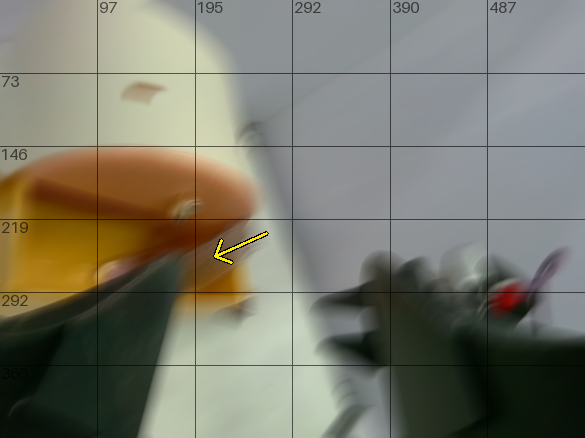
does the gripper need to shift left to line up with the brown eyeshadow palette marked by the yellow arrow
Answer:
yes
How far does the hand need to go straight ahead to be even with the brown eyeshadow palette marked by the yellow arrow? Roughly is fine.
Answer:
~122 millimetres
